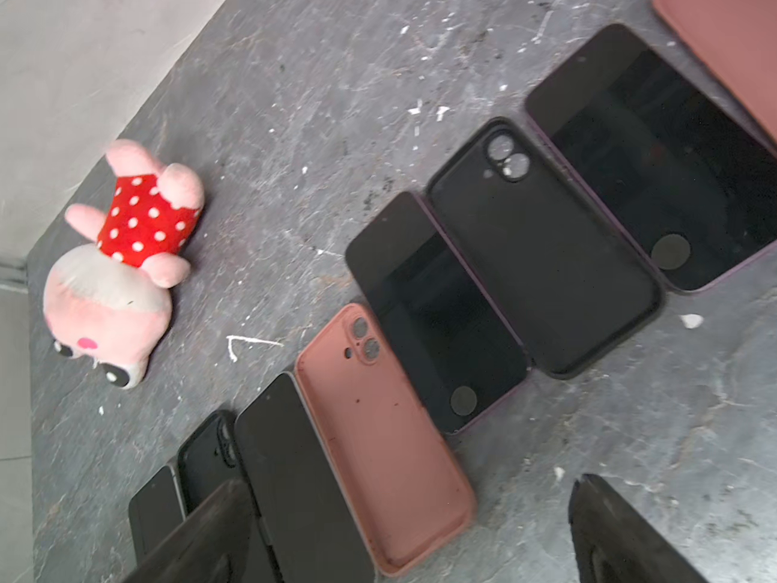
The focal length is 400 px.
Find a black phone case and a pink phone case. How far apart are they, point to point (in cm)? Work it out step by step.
Black phone case: at (573, 287), depth ~ 22.9 cm
Pink phone case: at (405, 482), depth ~ 25.1 cm
Gap across the image ~ 14.9 cm
Depth gap = 25.1 - 22.9 = 2.2 cm
Total distance = sqrt(gap across the image**2 + depth gap**2) = sqrt(14.9**2 + 2.2**2) = 15.1 cm
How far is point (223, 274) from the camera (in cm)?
38.2
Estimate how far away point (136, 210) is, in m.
0.369
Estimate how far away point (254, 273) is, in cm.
36.1
